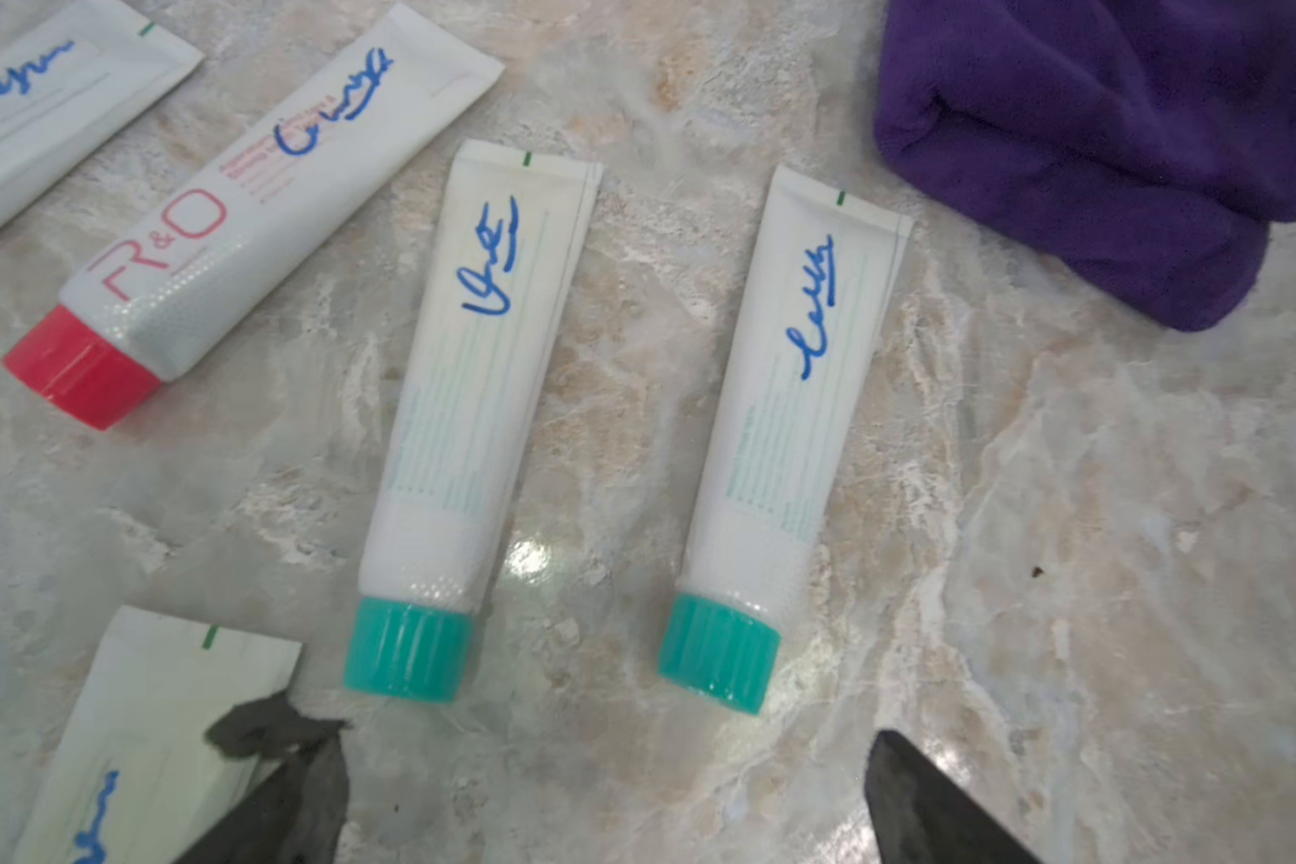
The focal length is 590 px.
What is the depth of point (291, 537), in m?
0.165
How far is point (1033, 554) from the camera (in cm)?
17.7
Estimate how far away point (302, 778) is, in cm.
8.0
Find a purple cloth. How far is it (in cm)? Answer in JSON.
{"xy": [1122, 42], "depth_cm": 20.1}
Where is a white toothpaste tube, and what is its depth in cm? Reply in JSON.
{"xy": [155, 299], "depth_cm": 15.7}
